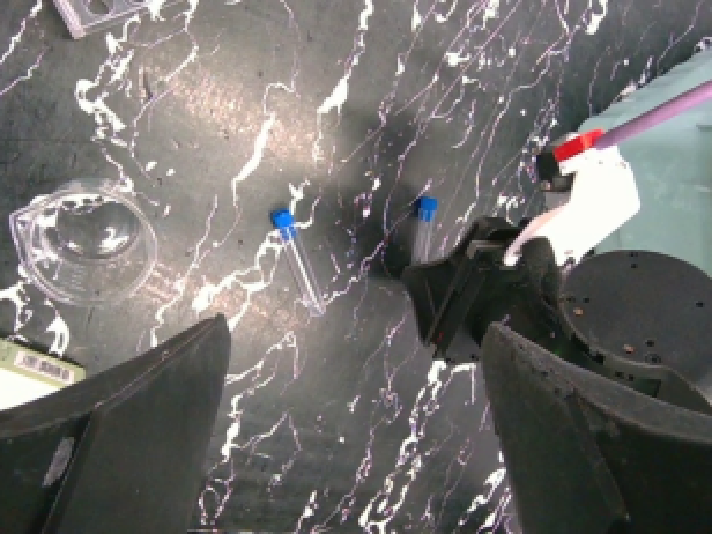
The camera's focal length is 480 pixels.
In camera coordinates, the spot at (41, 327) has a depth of 288 mm.
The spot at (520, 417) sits 113 mm from the camera.
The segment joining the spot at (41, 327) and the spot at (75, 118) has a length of 125 mm.
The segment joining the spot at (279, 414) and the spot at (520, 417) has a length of 294 mm.
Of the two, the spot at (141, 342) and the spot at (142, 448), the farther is the spot at (141, 342).
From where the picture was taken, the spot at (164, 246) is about 306 mm away.
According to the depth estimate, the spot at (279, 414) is 378 mm from the camera.
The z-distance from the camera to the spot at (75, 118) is 266 mm.
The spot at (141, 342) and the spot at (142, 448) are 246 mm apart.
